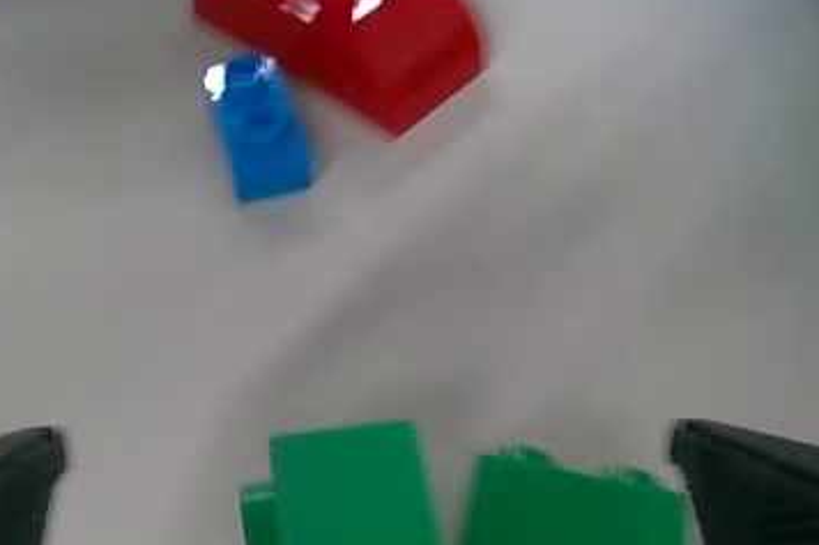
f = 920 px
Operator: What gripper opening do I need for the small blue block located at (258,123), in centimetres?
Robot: 1.5 cm
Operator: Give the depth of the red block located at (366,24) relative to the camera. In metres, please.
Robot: 0.185 m
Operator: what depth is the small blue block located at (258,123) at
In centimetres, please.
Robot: 18.2 cm
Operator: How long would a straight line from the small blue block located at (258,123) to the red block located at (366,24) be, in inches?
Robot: 1.2 in
